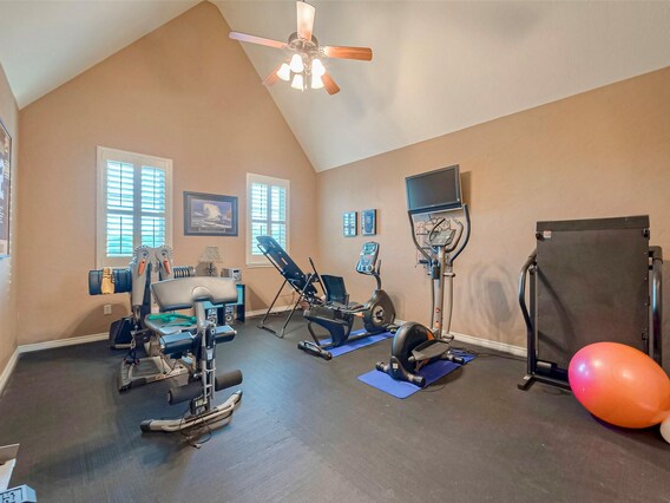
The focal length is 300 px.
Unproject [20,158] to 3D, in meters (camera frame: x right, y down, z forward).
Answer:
(-3.91, -1.16, 3.96)

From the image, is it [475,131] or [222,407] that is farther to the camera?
[475,131]

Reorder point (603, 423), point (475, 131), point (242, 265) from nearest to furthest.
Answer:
point (603, 423)
point (475, 131)
point (242, 265)

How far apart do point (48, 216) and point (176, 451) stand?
3894 mm

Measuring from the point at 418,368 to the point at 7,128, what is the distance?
15.9 feet

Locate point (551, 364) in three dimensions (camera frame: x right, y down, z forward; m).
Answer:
(2.14, 1.11, 2.85)

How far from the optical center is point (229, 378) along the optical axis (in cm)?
236

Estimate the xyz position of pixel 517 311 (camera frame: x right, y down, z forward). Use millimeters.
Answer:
(2347, 765, 3738)

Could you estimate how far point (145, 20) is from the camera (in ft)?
14.1

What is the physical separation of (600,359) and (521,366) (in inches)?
49.7

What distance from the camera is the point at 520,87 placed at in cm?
354

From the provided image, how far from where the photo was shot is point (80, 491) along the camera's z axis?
170cm

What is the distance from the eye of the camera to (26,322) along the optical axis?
400cm

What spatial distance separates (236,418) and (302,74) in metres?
3.70

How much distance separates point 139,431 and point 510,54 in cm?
505

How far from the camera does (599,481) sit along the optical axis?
5.48 feet

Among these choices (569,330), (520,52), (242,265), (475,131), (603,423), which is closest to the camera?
(603,423)

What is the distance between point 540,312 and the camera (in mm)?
2924

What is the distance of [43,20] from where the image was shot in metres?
2.81

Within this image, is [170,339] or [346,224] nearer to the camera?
[170,339]

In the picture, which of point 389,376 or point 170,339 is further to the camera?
point 389,376

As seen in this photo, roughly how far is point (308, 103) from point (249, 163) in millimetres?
1597

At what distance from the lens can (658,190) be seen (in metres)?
2.81
